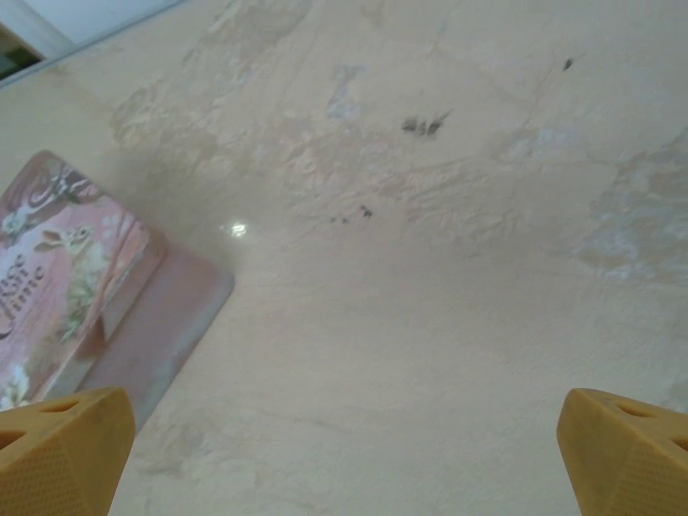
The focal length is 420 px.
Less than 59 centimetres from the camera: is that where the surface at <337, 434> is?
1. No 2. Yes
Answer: 2
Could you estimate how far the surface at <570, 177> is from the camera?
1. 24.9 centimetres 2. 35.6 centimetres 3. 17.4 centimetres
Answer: 1
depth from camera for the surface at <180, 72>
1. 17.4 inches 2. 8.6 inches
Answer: 1
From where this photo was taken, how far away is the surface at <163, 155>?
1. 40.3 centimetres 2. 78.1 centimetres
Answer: 1
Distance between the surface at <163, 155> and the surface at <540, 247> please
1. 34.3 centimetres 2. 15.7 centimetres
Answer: 1
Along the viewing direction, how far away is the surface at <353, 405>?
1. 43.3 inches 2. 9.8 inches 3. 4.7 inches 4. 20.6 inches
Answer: 2
